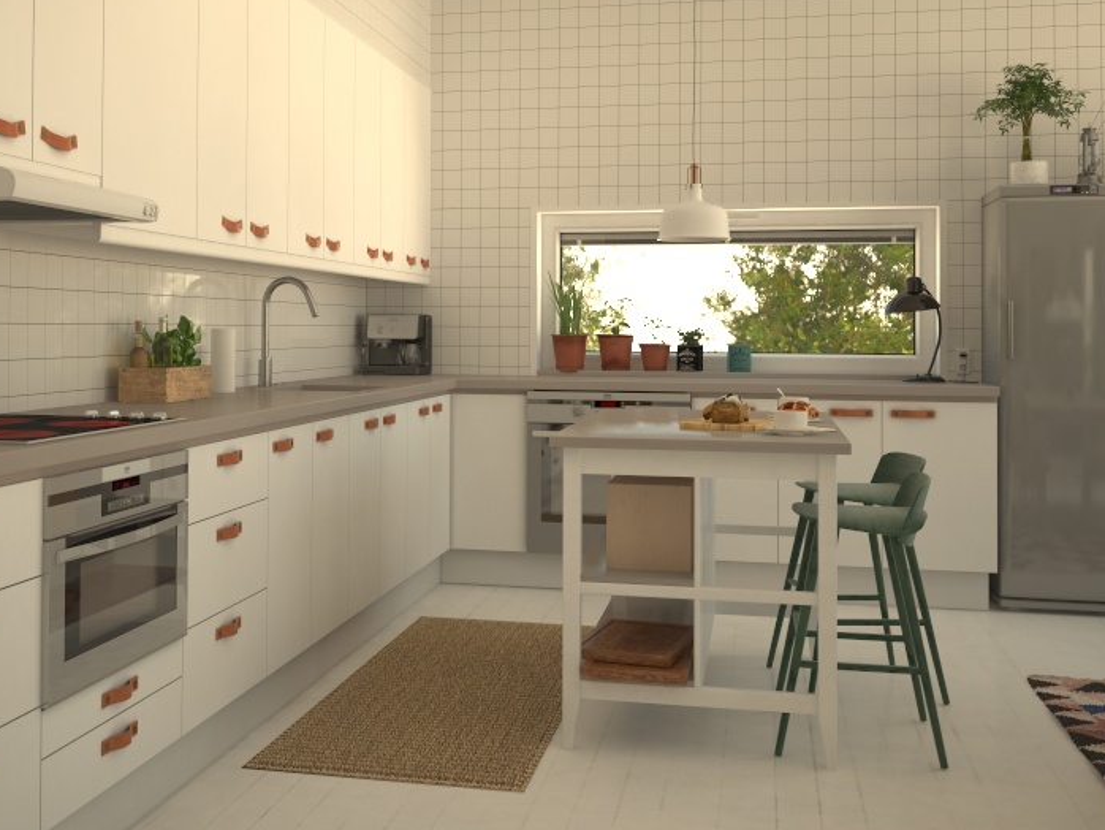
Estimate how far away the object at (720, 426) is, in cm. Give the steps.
Opposite edges: (679, 424), (771, 426)
Physical size ≈ 27.8 cm
Size in the image = √((771 - 679)² + (426 - 424)²) = 92 px
Focal length ≈ 1400 px
Distance from the camera = focal length · physical size / size in the image = 1400 · 27.8 / 92 = 423.0 cm
